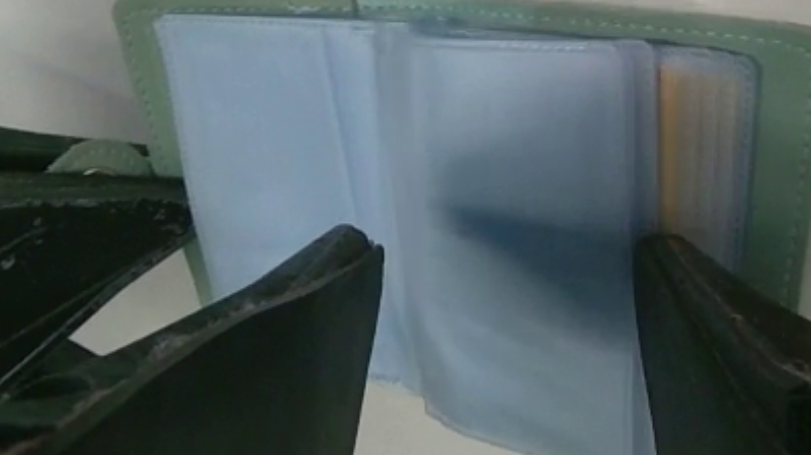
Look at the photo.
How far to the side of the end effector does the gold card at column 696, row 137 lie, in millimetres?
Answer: right by 35 mm
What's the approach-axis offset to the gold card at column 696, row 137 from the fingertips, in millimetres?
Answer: roughly 15 mm
